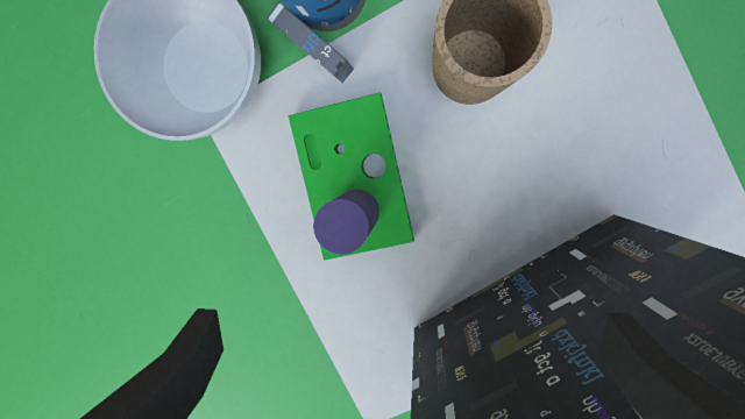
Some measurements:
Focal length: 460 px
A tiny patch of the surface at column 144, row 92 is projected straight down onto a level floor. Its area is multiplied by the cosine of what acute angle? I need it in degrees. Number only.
59
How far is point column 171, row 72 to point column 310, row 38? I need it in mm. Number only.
110
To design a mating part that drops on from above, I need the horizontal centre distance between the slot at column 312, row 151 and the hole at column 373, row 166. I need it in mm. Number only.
42
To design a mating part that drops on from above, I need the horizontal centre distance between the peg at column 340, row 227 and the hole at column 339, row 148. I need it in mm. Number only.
44
